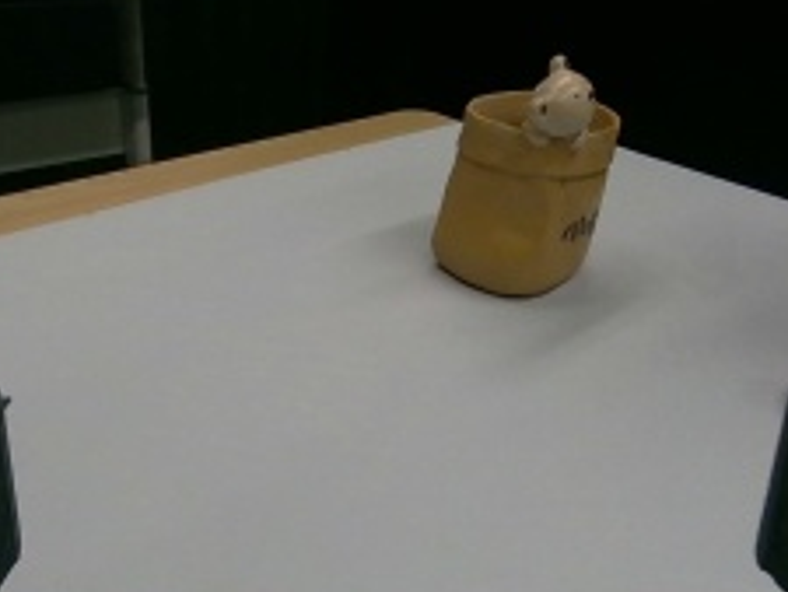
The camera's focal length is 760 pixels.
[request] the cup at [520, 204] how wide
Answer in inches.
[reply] 3in.
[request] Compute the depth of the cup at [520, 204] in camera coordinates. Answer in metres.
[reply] 0.34m.
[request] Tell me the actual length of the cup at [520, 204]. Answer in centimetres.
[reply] 11cm.
